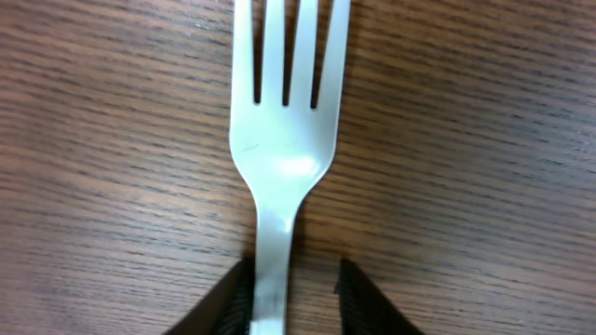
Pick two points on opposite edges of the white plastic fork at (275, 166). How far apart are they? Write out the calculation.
Real size ≈ 2.5 cm
Opposite edges: (235, 165), (327, 168)
Size in pixels = √((327 - 235)² + (168 - 165)²) = 92 px
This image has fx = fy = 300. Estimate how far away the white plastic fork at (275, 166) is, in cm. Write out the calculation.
Distance = focal length · real size / size in pixels = 300 · 2.5 / 92 = 8.2 cm
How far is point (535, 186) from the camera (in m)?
0.086
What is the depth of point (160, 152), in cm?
8.5
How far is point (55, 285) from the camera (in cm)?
10.3
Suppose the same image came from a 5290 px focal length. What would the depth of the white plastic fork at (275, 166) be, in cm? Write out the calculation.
Distance = focal length · real size / size in pixels = 5290 · 2.5 / 92 = 143.8 cm
